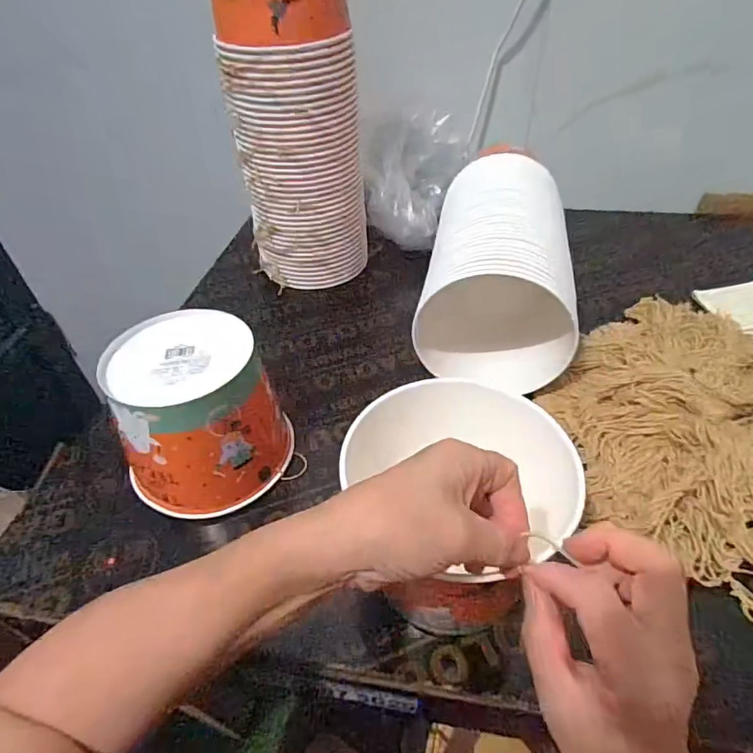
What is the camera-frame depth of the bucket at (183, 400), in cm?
47.4
